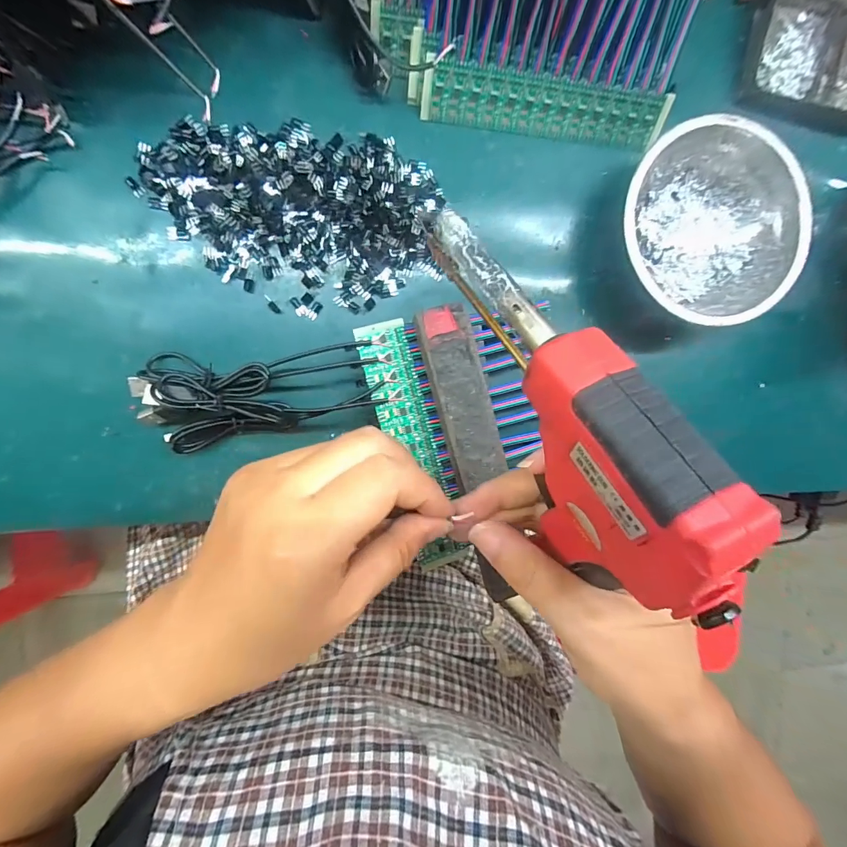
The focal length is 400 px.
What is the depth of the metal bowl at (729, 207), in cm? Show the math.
Opposite edges: (717, 113), (717, 326)
True span ≈ 14.4 cm
Apparent span = 326 − 113 = 213 px
Distance from the camera = focal length × true span ÷ apparent span = 400 × 14.4 ÷ 213 = 27.0 cm
